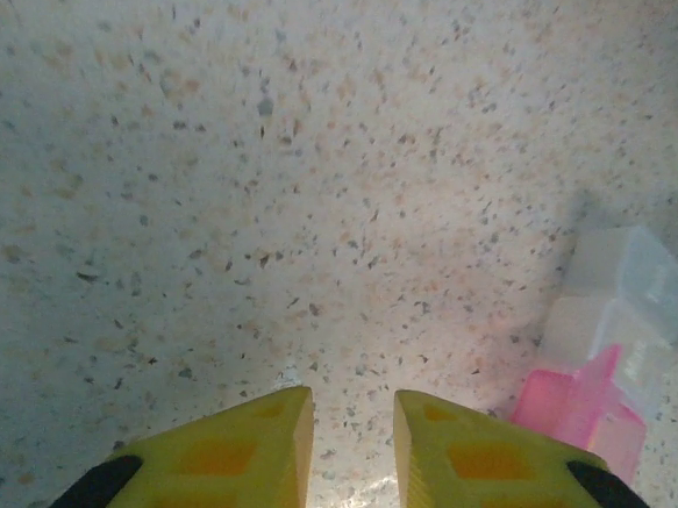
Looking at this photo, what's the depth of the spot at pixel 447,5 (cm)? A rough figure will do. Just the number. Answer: 15
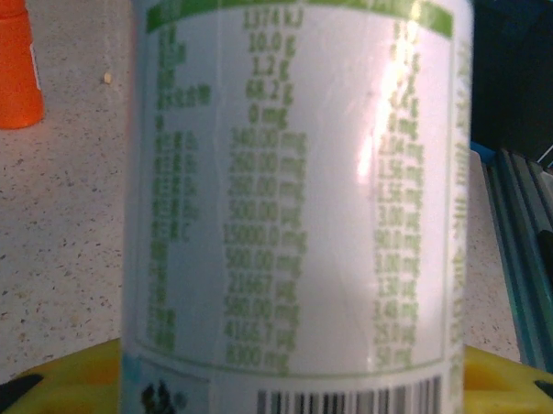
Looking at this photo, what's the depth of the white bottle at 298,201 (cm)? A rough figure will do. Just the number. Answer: 4
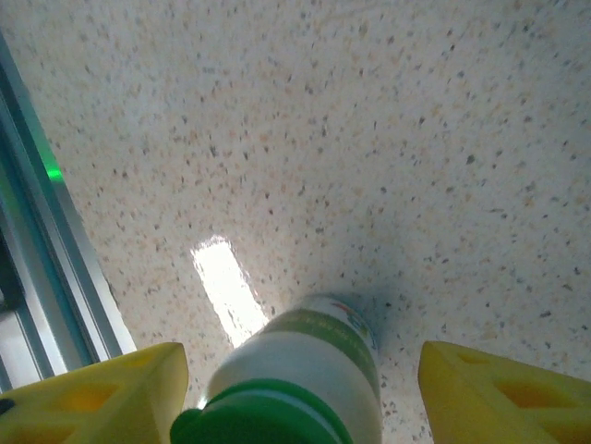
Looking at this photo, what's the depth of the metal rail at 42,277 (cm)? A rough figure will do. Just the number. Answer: 21
